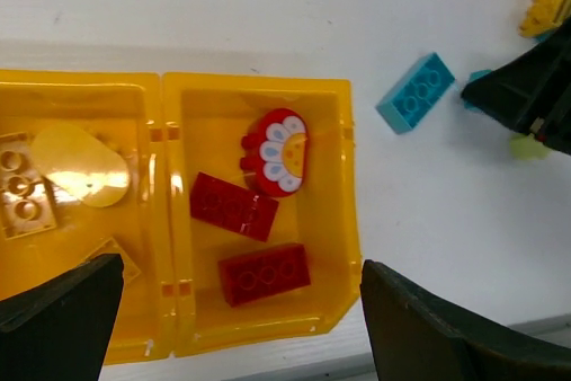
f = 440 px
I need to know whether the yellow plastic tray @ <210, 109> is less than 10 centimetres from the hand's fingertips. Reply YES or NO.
NO

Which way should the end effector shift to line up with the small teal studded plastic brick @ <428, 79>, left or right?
right

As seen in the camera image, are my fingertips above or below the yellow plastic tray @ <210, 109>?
below

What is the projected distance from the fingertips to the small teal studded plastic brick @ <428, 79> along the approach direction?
approx. 9.4 inches

